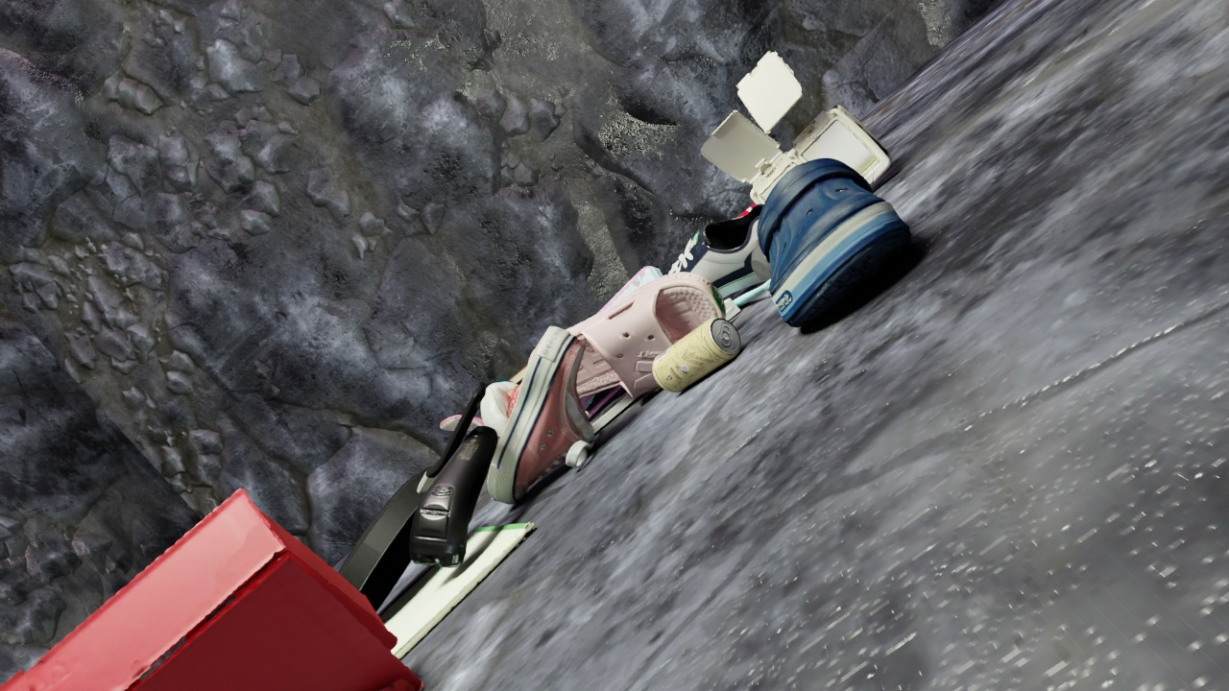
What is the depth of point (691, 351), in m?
0.742
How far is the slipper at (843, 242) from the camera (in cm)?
66.2
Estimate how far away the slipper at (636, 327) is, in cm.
89.1
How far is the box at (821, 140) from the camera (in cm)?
98.9
